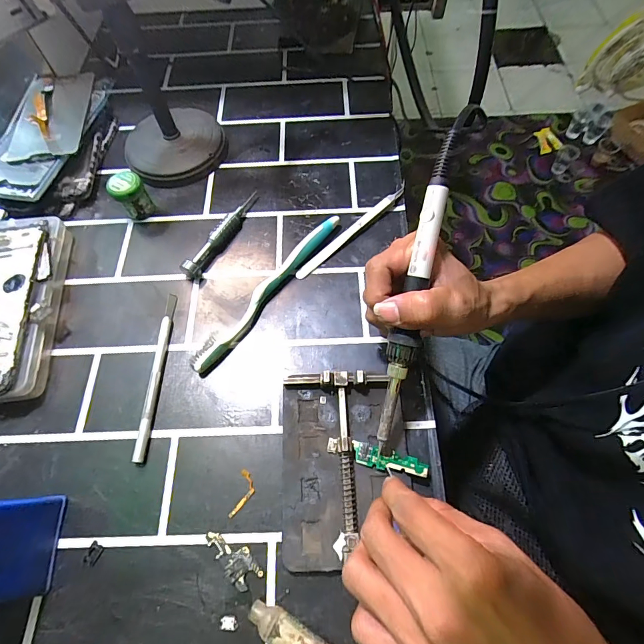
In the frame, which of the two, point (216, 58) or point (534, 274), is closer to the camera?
point (534, 274)

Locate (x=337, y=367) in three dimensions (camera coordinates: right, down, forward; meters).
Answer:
(0.013, 0.037, 0.308)

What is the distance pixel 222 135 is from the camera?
418 millimetres

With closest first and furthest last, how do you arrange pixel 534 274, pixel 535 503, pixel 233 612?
pixel 233 612 < pixel 534 274 < pixel 535 503

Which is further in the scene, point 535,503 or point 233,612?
point 535,503

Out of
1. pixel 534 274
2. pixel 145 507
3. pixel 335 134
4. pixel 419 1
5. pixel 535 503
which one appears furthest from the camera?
pixel 419 1

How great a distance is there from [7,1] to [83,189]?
158mm

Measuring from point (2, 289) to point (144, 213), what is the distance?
134mm

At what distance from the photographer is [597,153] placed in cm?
143.1

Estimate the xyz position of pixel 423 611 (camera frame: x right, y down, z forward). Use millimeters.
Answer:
(45, 128, 166)

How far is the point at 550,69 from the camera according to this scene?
68.60 inches

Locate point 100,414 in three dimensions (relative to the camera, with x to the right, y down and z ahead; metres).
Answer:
(-0.174, 0.072, 0.294)

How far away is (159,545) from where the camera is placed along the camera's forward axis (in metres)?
0.253

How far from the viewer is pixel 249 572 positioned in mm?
242

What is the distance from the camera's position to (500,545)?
0.197m

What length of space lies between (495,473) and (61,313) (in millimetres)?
439

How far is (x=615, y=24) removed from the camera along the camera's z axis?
196.0 centimetres

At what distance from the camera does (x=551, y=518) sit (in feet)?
1.159

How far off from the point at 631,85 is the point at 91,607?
2.412 m

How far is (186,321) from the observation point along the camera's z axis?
0.328 meters

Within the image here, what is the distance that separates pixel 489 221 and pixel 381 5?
0.845m

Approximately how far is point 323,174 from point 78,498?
1.175 feet

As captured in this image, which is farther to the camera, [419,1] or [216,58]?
[419,1]
